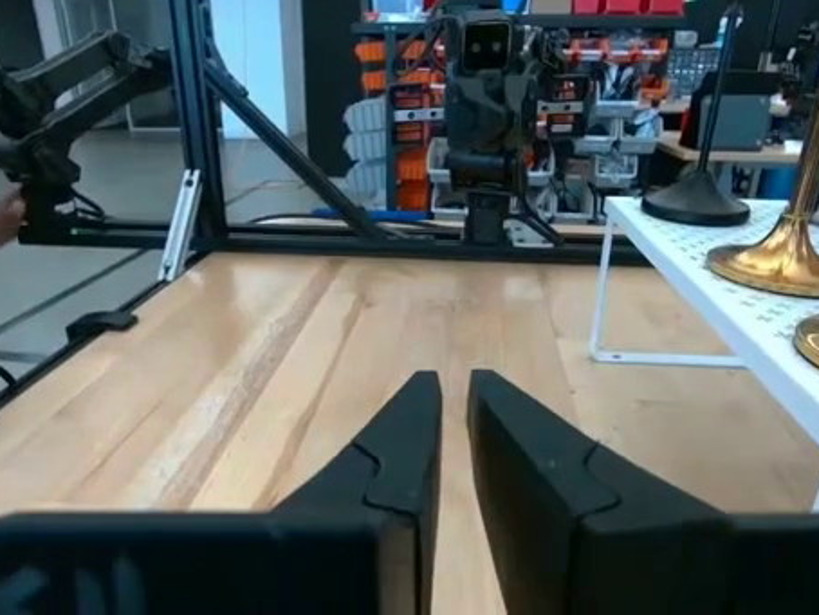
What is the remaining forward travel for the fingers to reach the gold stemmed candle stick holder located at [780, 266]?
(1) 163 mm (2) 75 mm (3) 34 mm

1

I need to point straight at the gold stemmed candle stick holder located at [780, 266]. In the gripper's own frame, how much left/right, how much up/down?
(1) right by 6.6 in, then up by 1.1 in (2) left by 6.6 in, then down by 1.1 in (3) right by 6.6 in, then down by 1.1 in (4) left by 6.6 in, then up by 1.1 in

3

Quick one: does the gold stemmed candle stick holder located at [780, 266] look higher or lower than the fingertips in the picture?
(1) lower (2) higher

2

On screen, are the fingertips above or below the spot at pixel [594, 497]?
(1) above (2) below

1

